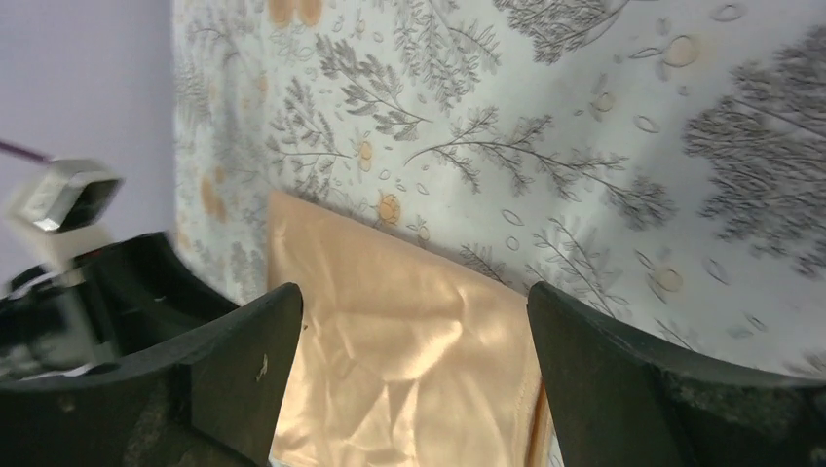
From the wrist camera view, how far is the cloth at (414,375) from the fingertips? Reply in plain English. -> Looks like 4.5 inches.
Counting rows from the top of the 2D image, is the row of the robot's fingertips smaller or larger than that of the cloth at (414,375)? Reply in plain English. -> The row number is smaller for the robot's fingertips.
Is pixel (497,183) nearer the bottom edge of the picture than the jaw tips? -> No.
